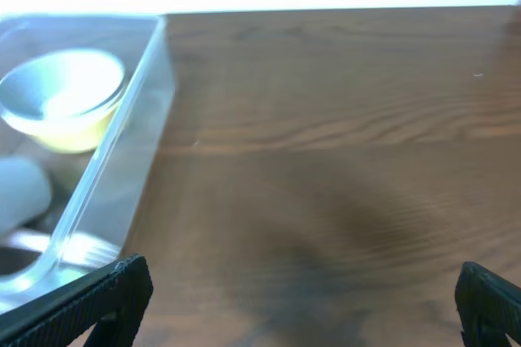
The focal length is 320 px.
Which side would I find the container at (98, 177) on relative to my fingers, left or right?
Left

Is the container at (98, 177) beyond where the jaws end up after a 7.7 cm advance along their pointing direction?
Yes

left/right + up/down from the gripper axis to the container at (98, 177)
Left: 15.4 cm / down: 3.7 cm

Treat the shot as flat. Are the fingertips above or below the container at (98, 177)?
Below

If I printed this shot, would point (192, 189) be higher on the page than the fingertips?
Yes

